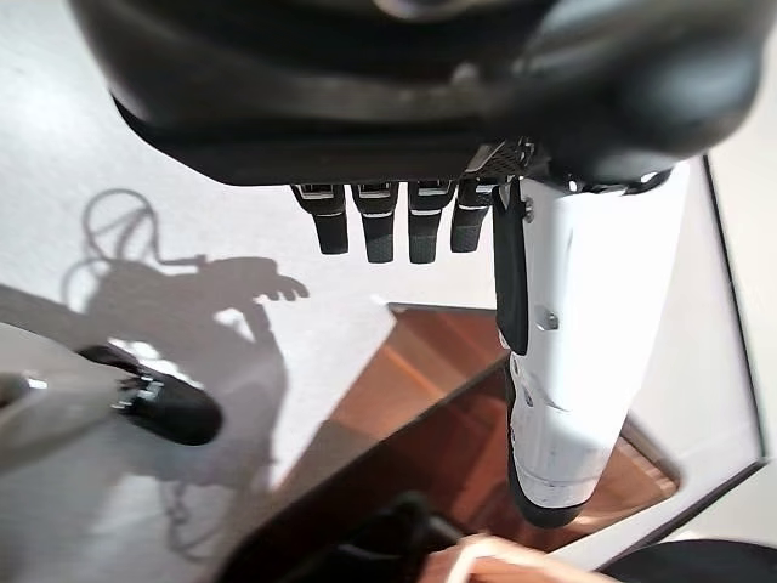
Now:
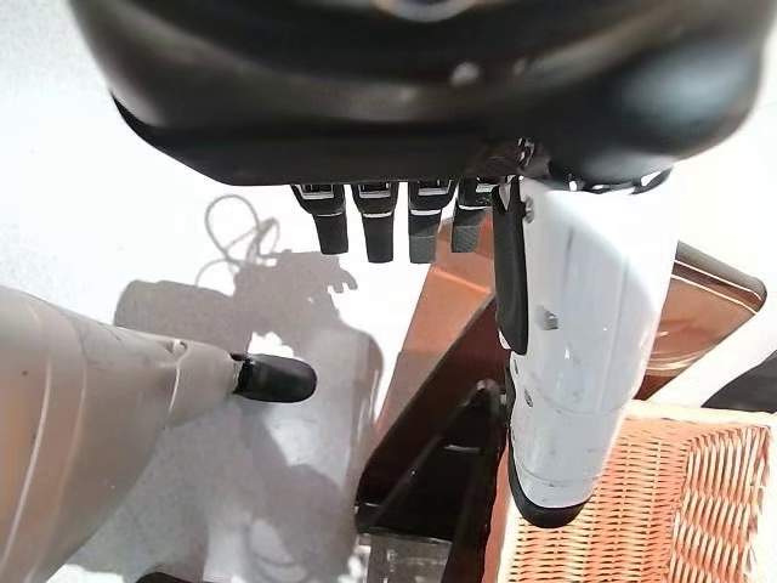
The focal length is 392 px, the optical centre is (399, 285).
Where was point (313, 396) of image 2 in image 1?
[210, 443]
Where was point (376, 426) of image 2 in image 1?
[271, 498]
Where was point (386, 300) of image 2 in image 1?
[330, 362]
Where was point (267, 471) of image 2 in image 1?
[125, 519]
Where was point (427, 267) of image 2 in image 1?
[382, 342]
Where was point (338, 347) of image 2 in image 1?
[262, 396]
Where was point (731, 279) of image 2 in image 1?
[663, 454]
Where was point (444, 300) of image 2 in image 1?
[387, 380]
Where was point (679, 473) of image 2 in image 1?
out of view
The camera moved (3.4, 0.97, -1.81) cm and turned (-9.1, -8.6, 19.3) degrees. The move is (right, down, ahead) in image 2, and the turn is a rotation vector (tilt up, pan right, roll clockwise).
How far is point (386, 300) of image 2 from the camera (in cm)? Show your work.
Match in image 1: (330, 362)
Lens distortion: small
Corrected for the turn = (330, 362) rotated by (9.1, 8.6, -19.3) degrees = (407, 307)
Parallax in x = 407 - 386 = 21 px
Pixels from centre = 407 - 399 = 8 px
Depth = (focal length * move right - pixels from centre * move ahead) / parallax = (392 * 3.4 - 8 * (-1.81)) / 21 = (1332.8 - (-14.48)) / 21 = 1347.28 / 21 = 64.2 cm
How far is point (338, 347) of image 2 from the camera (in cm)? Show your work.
Match in image 1: (262, 396)
Lens distortion: small
Corrected for the turn = (262, 396) rotated by (9.1, 8.6, -19.3) degrees = (359, 356)
Parallax in x = 359 - 338 = 21 px
Pixels from centre = 359 - 399 = -40 px
Depth = (focal length * move right - pixels from centre * move ahead) / parallax = (392 * 3.4 - (-40) * (-1.81)) / 21 = (1332.8 - 72.4) / 21 = 1260.4 / 21 = 60.0 cm
